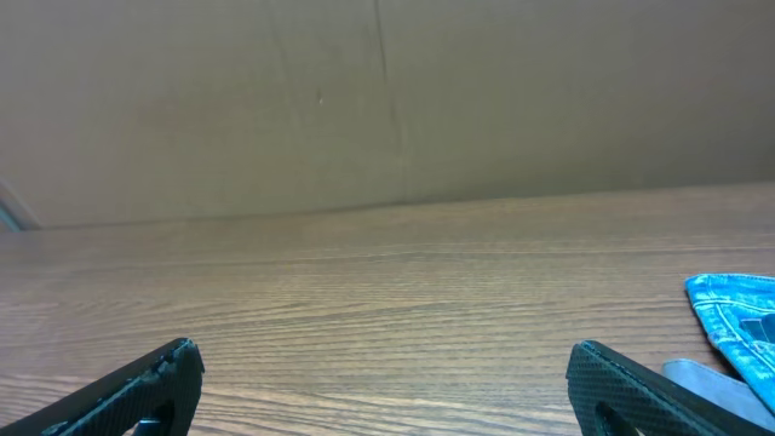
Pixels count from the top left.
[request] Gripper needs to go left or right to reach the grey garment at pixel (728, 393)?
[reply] right
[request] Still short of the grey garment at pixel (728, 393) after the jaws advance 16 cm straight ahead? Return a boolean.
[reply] false
